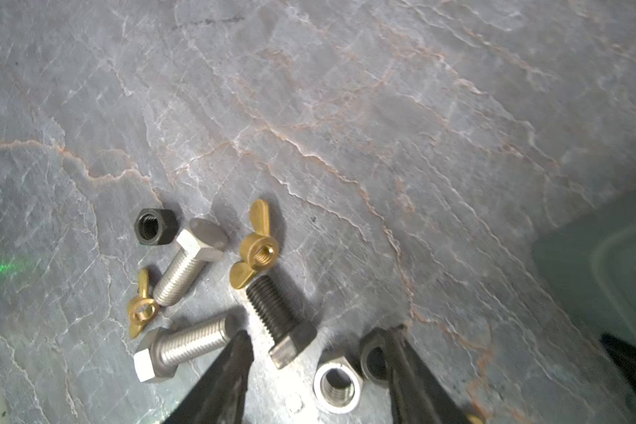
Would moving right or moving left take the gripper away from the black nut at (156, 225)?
Right.
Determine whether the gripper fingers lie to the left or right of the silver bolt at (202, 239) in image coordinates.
Right.
